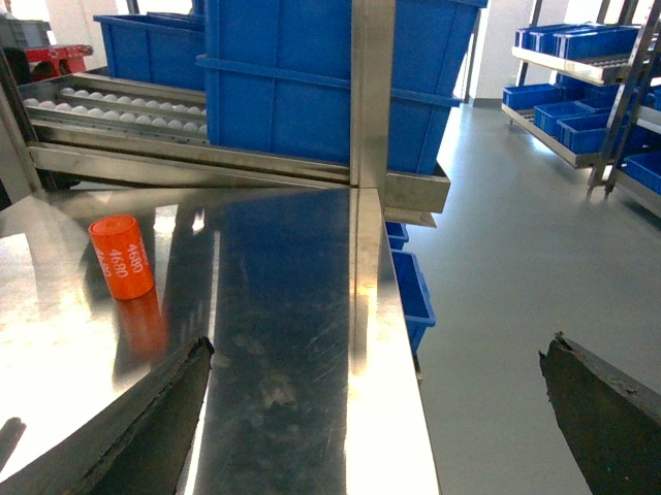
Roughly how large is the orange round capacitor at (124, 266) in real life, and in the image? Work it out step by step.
Actual size: about 9.1 cm
Edge pixels: (110, 217), (134, 297)
Size in pixels = sqrt((134 - 110)^2 + (297 - 217)^2) = 84 px
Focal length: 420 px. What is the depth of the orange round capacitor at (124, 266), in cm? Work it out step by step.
Distance = focal length * actual size / size in pixels = 420 * 9.1 / 84 = 45.5 cm
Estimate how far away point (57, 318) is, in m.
0.43
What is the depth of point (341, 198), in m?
0.72
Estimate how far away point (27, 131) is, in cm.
73.0
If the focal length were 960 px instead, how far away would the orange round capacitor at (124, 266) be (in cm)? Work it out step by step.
Distance = focal length * actual size / size in pixels = 960 * 9.1 / 84 = 104.0 cm
